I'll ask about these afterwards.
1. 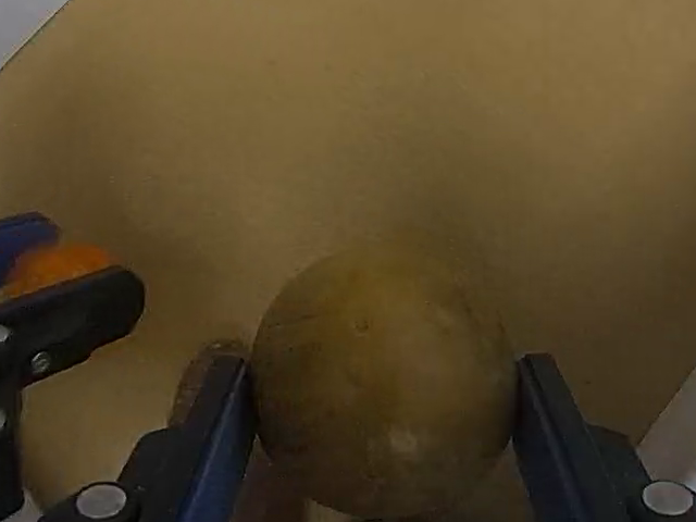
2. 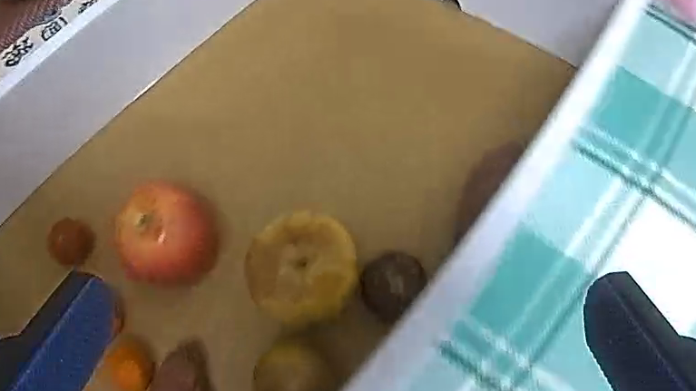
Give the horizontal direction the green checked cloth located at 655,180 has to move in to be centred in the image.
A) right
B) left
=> B
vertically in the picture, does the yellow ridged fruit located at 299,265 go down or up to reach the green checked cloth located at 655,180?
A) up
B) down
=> A
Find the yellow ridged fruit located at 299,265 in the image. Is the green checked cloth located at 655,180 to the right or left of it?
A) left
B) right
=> B
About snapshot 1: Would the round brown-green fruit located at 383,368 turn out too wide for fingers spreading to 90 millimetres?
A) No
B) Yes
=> A
